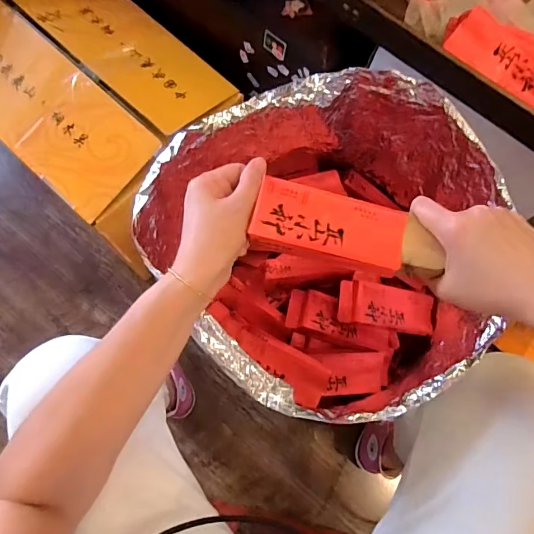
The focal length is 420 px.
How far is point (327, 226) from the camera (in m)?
0.331
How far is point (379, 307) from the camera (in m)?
0.543
